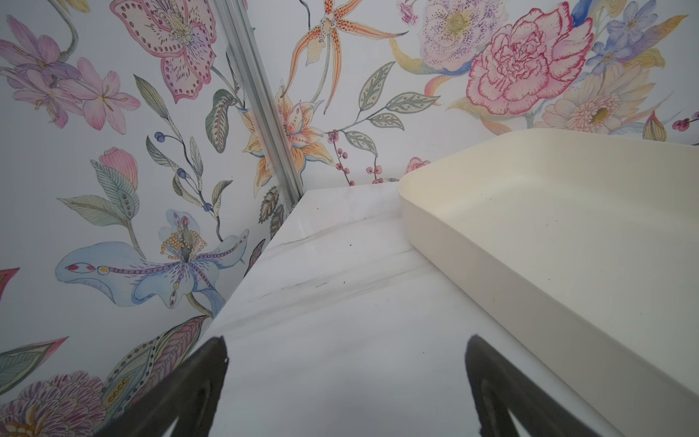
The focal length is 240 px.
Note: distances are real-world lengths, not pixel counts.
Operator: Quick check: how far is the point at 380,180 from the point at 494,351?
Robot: 453 millimetres.
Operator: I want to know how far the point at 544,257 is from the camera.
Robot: 263 millimetres.
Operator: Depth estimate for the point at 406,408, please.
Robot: 182 millimetres.
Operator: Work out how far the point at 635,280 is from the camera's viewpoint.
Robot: 221 millimetres.
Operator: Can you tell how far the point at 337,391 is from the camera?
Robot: 202 millimetres.
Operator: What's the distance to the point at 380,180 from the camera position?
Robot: 522 millimetres.
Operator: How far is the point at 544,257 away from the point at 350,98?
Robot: 371 millimetres.
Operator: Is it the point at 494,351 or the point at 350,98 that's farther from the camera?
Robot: The point at 350,98.
